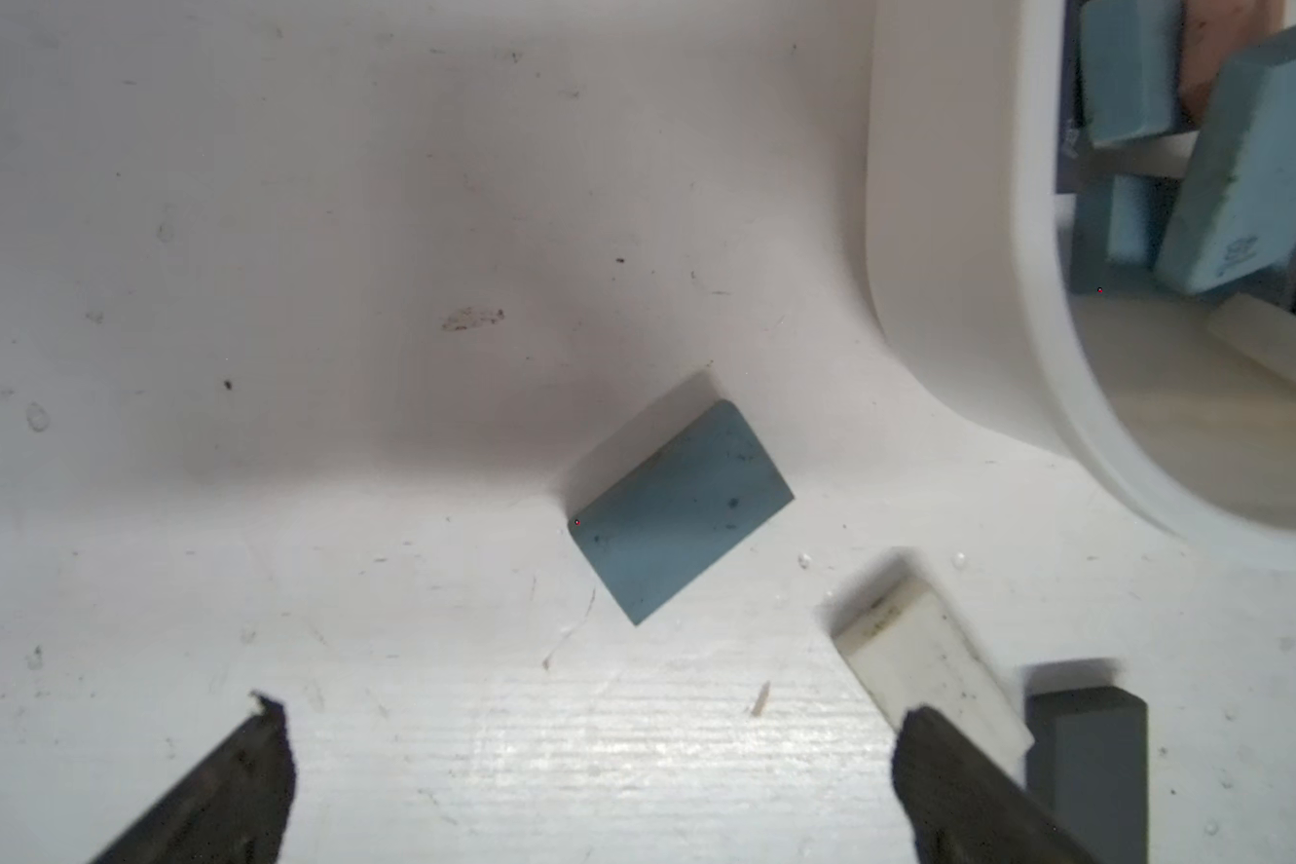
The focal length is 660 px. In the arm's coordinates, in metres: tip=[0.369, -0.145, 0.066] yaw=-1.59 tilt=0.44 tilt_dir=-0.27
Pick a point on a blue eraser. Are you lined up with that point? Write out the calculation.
Blue eraser: at (708, 489)
Spot straight below the gripper: (557, 595)
Error right in the image: about 0.032 m
Error up in the image: about 0.025 m
Image right, in the arm's axes = (cos(yaw), sin(yaw)) = (cos(-1.59), sin(-1.59)) = (-0.019, -1.000)
Image up, in the arm's axes = (-sin(yaw), cos(yaw)) = (1.000, -0.019)
Move = error right * image right + error up * image up = 0.032 * (-0.019, -1.000) + 0.025 * (1.000, -0.019) = (0.024, -0.032) m
Goal = tip + move = (0.369, -0.145) + (0.024, -0.032) = (0.393, -0.177) m
Length of the move = sqrt(0.024^2 + (-0.032)^2) = 0.040 m
Lined up (within 0.02 m)? 0.040 >= 0.02, so no
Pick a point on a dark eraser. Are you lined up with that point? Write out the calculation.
Dark eraser: at (1085, 765)
Spot straight below the gripper: (557, 595)
Error right in the image: about 0.122 m
Error up in the image: about -0.039 m
Image right, in the arm's axes = (cos(yaw), sin(yaw)) = (cos(-1.59), sin(-1.59)) = (-0.019, -1.000)
Image up, in the arm's axes = (-sin(yaw), cos(yaw)) = (1.000, -0.019)
Move = error right * image right + error up * image up = 0.122 * (-0.019, -1.000) + (-0.039) * (1.000, -0.019) = (-0.041, -0.121) m
Goal = tip + move = (0.369, -0.145) + (-0.041, -0.121) = (0.328, -0.266) m
Length of the move = sqrt((-0.041)^2 + (-0.121)^2) = 0.128 m
Lined up (within 0.02 m)? 0.128 >= 0.02, so no
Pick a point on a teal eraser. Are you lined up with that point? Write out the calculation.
Teal eraser: at (1136, 18)
Spot straight below the gripper: (557, 595)
Error right in the image: about 0.107 m
Error up in the image: about 0.110 m
Image right, in the arm's axes = (cos(yaw), sin(yaw)) = (cos(-1.59), sin(-1.59)) = (-0.019, -1.000)
Image up, in the arm's axes = (-sin(yaw), cos(yaw)) = (1.000, -0.019)
Move = error right * image right + error up * image up = 0.107 * (-0.019, -1.000) + 0.110 * (1.000, -0.019) = (0.108, -0.109) m
Goal = tip + move = (0.369, -0.145) + (0.108, -0.109) = (0.477, -0.254) m
Length of the move = sqrt(0.108^2 + (-0.109)^2) = 0.153 m
Lined up (within 0.02 m)? 0.153 >= 0.02, so no
